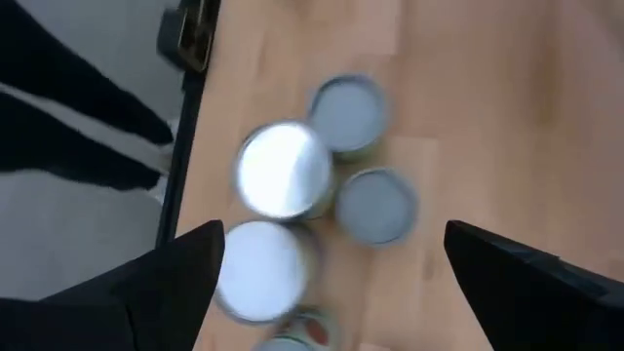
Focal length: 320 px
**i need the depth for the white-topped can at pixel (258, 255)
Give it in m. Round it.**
0.21m

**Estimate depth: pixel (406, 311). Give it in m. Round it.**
0.27m

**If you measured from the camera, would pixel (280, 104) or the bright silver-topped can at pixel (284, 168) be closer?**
the bright silver-topped can at pixel (284, 168)

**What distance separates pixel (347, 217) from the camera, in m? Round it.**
0.26m

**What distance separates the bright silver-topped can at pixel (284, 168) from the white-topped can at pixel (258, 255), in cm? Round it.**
6cm

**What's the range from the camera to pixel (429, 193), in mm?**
284mm

